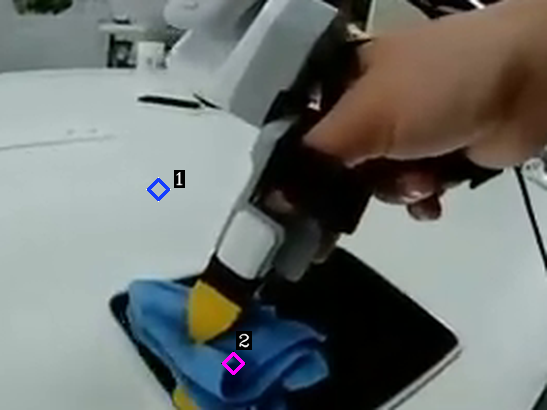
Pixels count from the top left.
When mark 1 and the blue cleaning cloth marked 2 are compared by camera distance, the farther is mark 1.
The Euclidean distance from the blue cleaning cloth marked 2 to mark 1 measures 31.1 cm.
